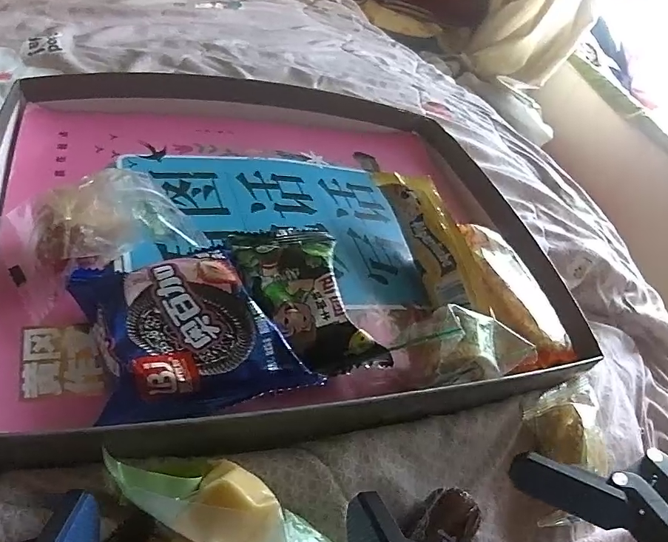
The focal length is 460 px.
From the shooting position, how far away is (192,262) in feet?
0.503

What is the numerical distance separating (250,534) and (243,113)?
0.869 ft

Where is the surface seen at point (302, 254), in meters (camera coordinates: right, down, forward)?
(-0.012, -0.006, 0.179)

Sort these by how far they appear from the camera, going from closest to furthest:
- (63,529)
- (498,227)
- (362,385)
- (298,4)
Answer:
1. (63,529)
2. (362,385)
3. (498,227)
4. (298,4)

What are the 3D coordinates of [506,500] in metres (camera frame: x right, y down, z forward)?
(0.084, 0.097, 0.179)

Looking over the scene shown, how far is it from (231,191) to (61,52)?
0.751ft

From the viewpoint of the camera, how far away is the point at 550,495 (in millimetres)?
154

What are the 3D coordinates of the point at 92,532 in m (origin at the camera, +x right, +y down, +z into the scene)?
(-0.058, 0.063, 0.087)

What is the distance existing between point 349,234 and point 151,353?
143 mm

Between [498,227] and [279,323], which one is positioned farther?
[498,227]

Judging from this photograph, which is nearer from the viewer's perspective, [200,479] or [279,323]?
[200,479]

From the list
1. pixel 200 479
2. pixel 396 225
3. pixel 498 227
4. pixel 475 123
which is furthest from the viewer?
pixel 475 123

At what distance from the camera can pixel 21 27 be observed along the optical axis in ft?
1.114

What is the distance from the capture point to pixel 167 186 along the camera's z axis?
223 millimetres

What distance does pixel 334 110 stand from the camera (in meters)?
0.324

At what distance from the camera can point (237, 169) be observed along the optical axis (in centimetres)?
25.4

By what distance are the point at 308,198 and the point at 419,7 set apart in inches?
68.86

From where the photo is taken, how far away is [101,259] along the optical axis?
0.470ft

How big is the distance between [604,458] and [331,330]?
157 millimetres

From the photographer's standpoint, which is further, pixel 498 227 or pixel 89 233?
pixel 498 227

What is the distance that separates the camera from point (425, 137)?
1.174 ft

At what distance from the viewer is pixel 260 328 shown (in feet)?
0.473

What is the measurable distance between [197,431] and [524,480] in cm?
13.2
